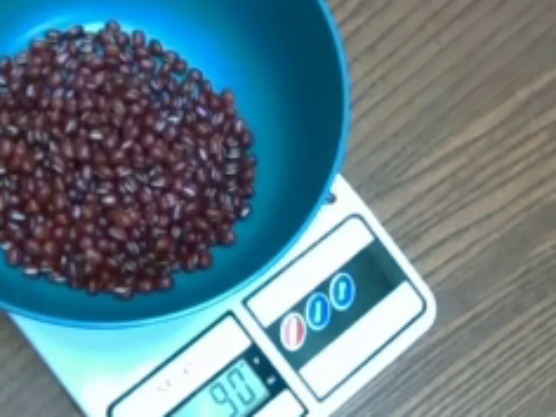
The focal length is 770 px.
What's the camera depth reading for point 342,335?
13.2 inches

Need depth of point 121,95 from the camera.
12.4 inches

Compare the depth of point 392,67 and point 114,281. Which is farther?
point 392,67

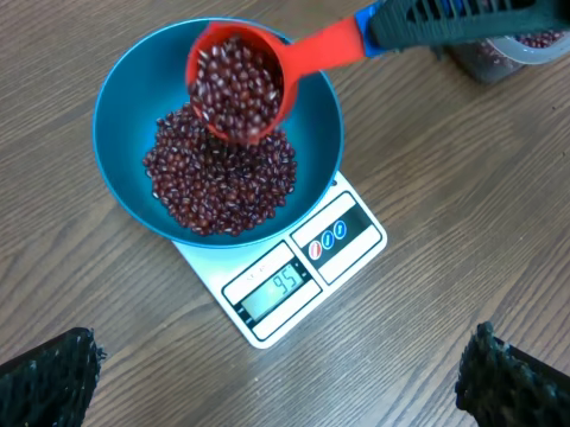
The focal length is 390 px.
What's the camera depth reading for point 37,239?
12.8 inches

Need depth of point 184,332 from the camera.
12.7 inches

